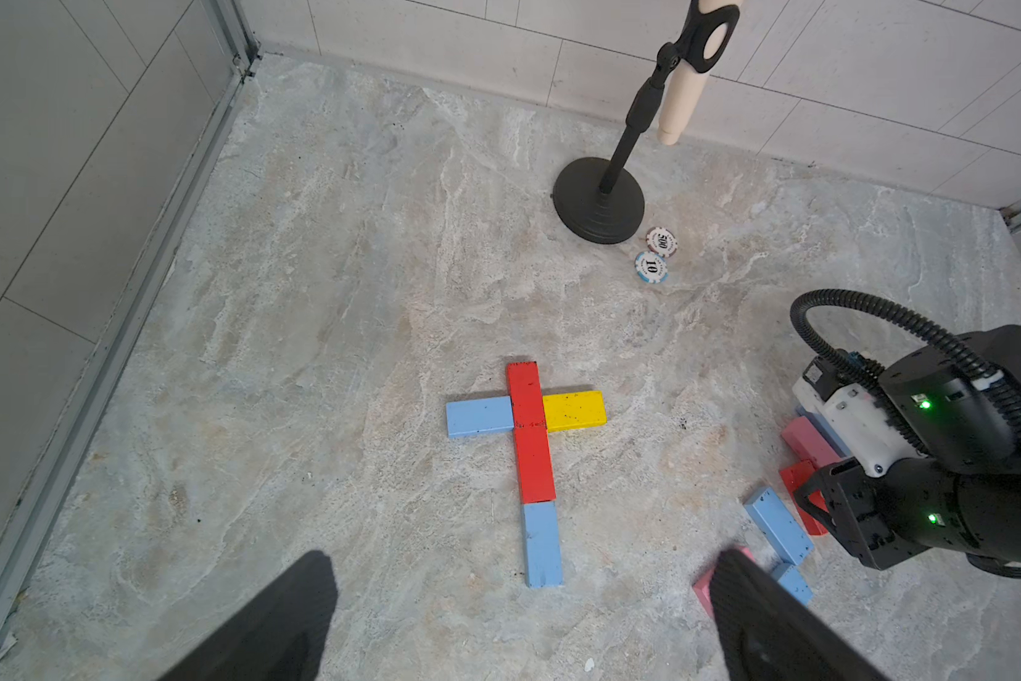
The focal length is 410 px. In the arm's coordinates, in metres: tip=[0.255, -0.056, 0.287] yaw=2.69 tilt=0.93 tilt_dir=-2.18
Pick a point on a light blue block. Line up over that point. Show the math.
Light blue block: at (486, 414)
Spot straight below the gripper: (460, 545)
Gap right in the image ≈ 0.017 m
Gap up in the image ≈ 0.098 m
Image right, in the arm's axes = (cos(yaw), sin(yaw)) = (cos(2.69), sin(2.69)) = (-0.900, 0.436)
Image up, in the arm's axes = (-sin(yaw), cos(yaw)) = (-0.436, -0.900)
Move = gap right · image right + gap up · image up = 0.017 · (-0.900, 0.436) + 0.098 · (-0.436, -0.900) = (-0.058, -0.081) m
Target = tip + move = (0.255, -0.056) + (-0.058, -0.081) = (0.197, -0.137) m
Distance to move = √((-0.058)² + (-0.081)²) = 0.100 m
Already lined up (within 0.02 m)? 0.100 ≥ 0.02, so no
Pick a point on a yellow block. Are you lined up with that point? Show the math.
Yellow block: at (572, 409)
Spot straight below the gripper: (460, 545)
Gap right in the image ≈ 0.096 m
Gap up in the image ≈ 0.104 m
Image right, in the arm's axes = (cos(yaw), sin(yaw)) = (cos(2.69), sin(2.69)) = (-0.900, 0.436)
Image up, in the arm's axes = (-sin(yaw), cos(yaw)) = (-0.436, -0.900)
Move = gap right · image right + gap up · image up = 0.096 · (-0.900, 0.436) + 0.104 · (-0.436, -0.900) = (-0.132, -0.052) m
Target = tip + move = (0.255, -0.056) + (-0.132, -0.052) = (0.123, -0.108) m
Distance to move = √((-0.132)² + (-0.052)²) = 0.142 m
Lined up (within 0.02 m)? 0.142 ≥ 0.02, so no
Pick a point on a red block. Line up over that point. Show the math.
Red block: at (798, 473)
Spot straight below the gripper: (460, 545)
Gap right in the image ≈ 0.325 m
Gap up in the image ≈ 0.056 m
Image right, in the arm's axes = (cos(yaw), sin(yaw)) = (cos(2.69), sin(2.69)) = (-0.900, 0.436)
Image up, in the arm's axes = (-sin(yaw), cos(yaw)) = (-0.436, -0.900)
Move = gap right · image right + gap up · image up = 0.325 · (-0.900, 0.436) + 0.056 · (-0.436, -0.900) = (-0.317, 0.091) m
Target = tip + move = (0.255, -0.056) + (-0.317, 0.091) = (-0.062, 0.035) m
Distance to move = √((-0.317)² + 0.091²) = 0.330 m
Already lined up (within 0.02 m)? 0.330 ≥ 0.02, so no
